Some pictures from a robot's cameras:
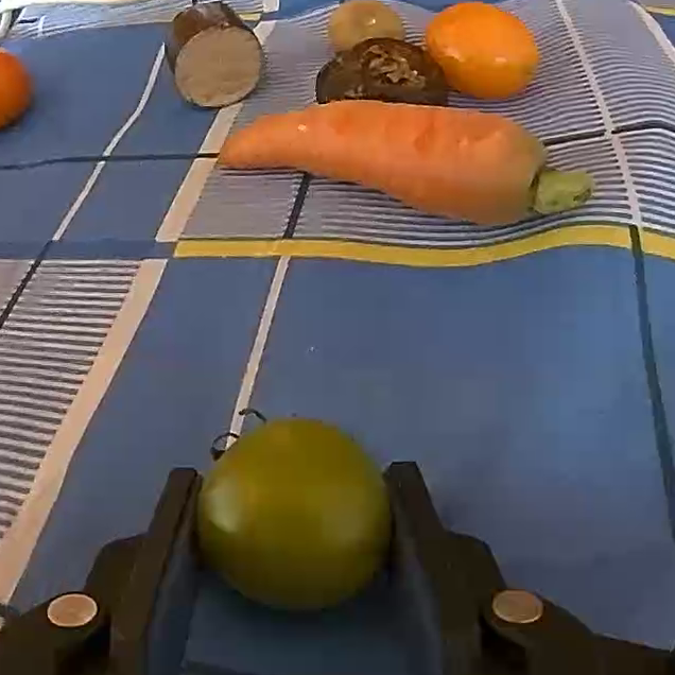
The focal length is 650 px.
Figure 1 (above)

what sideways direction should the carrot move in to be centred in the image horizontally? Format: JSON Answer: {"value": "left"}
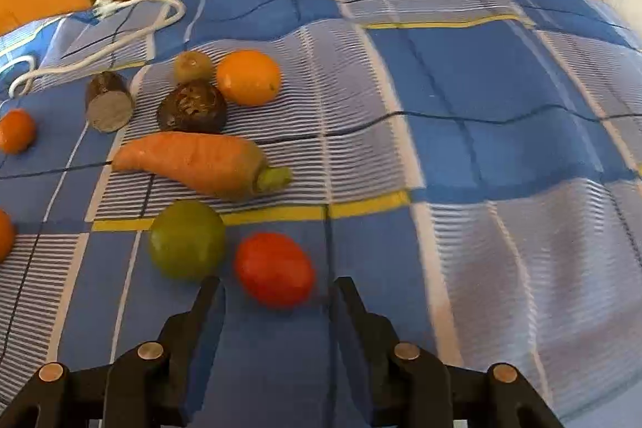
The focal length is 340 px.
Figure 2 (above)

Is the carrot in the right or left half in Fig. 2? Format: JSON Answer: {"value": "left"}
